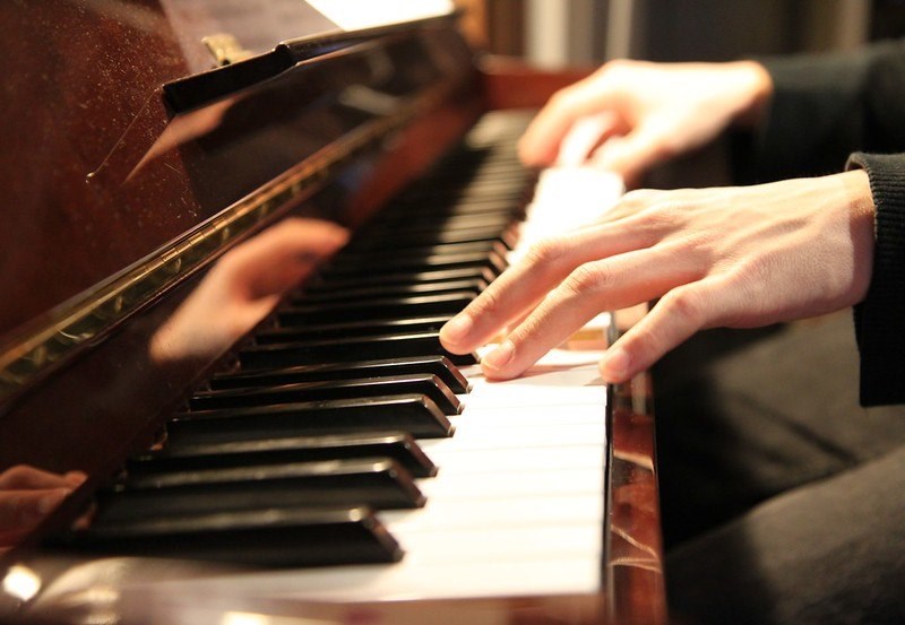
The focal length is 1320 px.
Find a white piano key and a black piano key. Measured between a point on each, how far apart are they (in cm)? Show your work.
White piano key: pixel (410, 581), depth: about 37.5 cm
Black piano key: pixel (250, 538), depth: about 38.8 cm
Offset across the image: about 4.8 cm
Depth offset = 38.8 - 37.5 = 1.3 cm
Distance = sqrt(offset across the image^2 + depth offset^2) = sqrt(4.8^2 + 1.3^2) = 5.0 cm
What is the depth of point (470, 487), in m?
0.416
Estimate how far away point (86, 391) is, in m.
0.430
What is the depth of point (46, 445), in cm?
41.5
